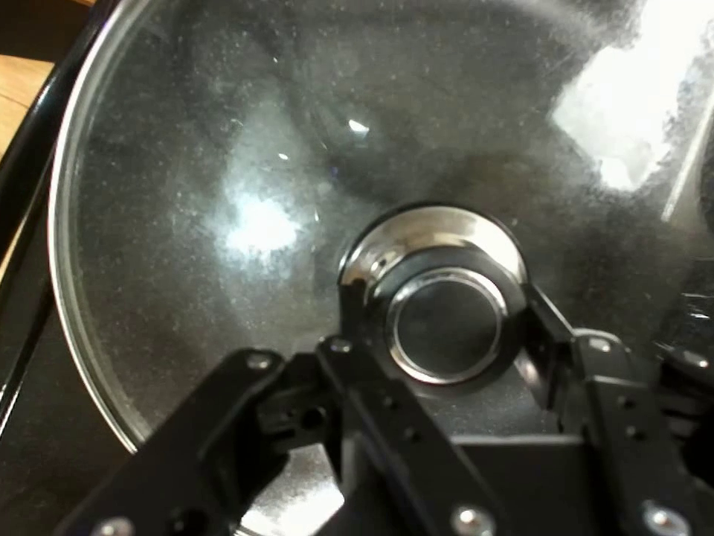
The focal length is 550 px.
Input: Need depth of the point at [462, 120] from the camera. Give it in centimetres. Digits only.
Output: 21.0
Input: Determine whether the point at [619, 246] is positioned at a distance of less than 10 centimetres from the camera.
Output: no
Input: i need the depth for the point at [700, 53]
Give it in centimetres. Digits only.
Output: 19.2
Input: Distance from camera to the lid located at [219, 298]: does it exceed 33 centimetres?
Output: no
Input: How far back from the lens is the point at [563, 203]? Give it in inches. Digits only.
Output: 8.5
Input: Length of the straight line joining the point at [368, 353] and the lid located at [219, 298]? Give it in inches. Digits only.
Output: 4.6
